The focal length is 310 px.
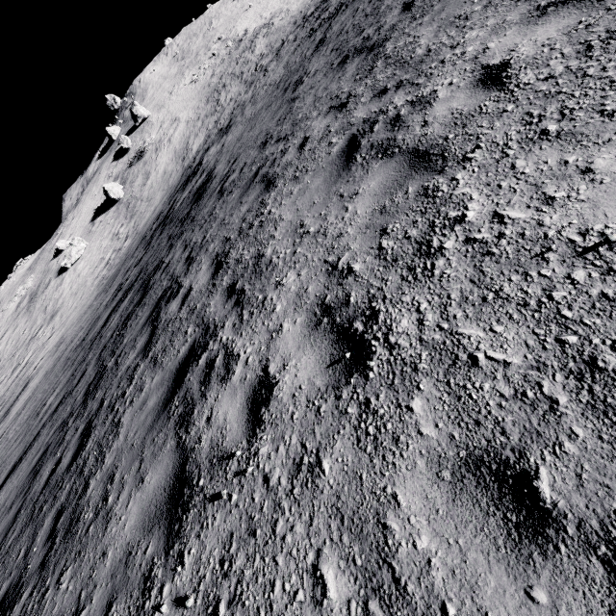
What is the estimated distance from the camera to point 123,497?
3.48 m

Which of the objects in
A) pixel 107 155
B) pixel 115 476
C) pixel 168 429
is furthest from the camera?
pixel 107 155

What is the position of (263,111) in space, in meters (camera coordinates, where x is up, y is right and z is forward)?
(9.20, -2.09, 14.40)

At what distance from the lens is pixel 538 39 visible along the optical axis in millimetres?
3115

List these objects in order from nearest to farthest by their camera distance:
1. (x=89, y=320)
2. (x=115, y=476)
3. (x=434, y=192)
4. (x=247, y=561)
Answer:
(x=247, y=561) → (x=434, y=192) → (x=115, y=476) → (x=89, y=320)

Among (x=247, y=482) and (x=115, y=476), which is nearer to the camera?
(x=247, y=482)

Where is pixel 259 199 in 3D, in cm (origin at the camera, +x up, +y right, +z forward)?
(229, -103, 653)

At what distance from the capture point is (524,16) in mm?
3539

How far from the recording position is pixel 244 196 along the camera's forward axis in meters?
7.58

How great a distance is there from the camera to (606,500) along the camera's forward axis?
46.7 inches

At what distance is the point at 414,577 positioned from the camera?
4.69 ft

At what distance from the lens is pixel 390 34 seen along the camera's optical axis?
678cm

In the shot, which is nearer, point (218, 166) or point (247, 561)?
point (247, 561)

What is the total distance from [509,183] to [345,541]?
2.68 m

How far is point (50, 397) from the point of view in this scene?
11430 mm

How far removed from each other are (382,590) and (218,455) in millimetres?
1756

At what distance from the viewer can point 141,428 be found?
4160 mm

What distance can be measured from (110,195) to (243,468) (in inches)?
1744

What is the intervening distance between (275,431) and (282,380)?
454 millimetres

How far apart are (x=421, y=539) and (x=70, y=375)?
13.1 metres

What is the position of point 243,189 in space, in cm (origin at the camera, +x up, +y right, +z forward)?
(318, -174, 823)

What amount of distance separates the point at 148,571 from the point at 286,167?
653 cm

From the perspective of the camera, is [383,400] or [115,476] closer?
[383,400]
